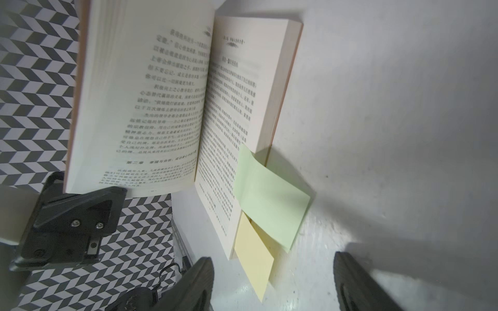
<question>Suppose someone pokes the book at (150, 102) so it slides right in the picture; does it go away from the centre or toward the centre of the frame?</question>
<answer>toward the centre</answer>
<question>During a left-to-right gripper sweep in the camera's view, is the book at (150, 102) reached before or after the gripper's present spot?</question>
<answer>before</answer>
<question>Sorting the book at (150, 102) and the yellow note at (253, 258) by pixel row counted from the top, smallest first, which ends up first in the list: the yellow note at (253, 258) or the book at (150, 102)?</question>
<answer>the book</answer>
